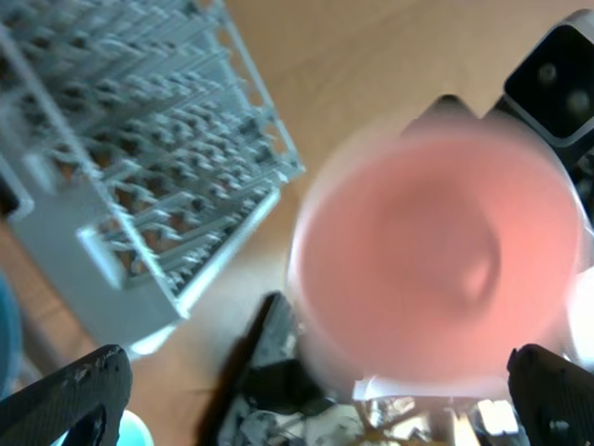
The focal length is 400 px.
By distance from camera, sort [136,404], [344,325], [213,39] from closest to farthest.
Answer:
[344,325] < [136,404] < [213,39]

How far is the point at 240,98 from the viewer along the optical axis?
0.73 meters

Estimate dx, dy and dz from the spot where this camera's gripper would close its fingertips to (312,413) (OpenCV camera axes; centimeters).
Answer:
(1.3, 18.5, 36.6)

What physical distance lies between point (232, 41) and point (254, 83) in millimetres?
80

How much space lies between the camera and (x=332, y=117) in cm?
90.7

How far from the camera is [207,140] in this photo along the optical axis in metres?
0.63

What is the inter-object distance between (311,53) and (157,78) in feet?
1.27

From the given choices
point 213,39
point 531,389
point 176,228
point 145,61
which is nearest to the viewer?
point 531,389

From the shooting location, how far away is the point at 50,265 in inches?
14.27

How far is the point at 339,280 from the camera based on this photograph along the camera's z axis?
132mm

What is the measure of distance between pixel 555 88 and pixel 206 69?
1.945 feet

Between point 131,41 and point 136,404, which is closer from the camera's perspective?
point 136,404

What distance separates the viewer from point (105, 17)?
530mm

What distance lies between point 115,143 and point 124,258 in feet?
0.64

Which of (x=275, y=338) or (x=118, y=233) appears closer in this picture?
(x=118, y=233)

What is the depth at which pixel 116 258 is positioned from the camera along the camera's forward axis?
362 mm

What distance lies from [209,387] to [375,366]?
16.87 inches

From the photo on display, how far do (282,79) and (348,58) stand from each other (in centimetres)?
15.3

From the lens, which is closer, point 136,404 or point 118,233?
point 118,233

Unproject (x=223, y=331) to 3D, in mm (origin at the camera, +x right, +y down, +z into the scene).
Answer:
(-100, 149, 561)

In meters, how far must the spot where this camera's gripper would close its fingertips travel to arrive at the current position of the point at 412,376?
0.04

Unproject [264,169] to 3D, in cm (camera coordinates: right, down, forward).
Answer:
(-5.9, -9.9, 74.7)

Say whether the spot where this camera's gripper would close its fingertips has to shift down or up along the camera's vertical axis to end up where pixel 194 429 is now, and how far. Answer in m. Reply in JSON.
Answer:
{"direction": "down", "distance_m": 0.196}

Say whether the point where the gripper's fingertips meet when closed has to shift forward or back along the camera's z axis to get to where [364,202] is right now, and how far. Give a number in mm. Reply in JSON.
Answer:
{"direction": "forward", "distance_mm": 35}

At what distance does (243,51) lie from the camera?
0.73m

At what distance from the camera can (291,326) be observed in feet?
2.28

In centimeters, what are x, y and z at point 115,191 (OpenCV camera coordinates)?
(-20.6, -3.6, 47.1)
